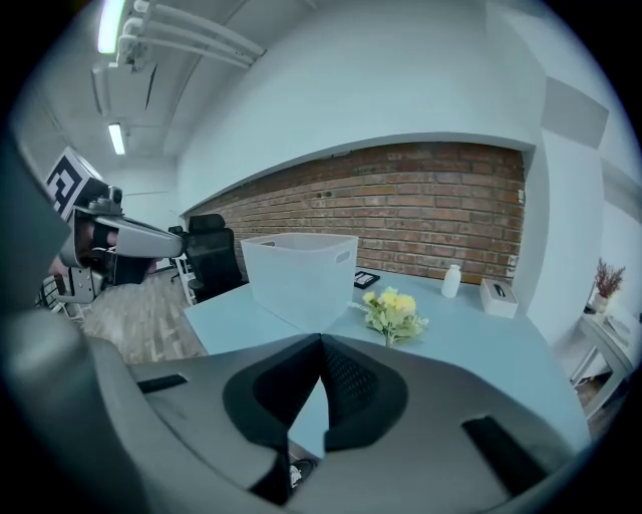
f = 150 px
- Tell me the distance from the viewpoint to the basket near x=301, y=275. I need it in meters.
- 0.324 m
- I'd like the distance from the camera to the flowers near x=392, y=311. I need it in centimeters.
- 34.0 cm
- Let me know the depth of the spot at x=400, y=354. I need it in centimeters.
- 7.2 cm
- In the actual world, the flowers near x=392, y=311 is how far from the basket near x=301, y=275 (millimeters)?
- 239 mm
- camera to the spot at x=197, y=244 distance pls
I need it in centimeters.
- 107.0 cm
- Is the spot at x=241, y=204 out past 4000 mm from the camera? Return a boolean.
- false
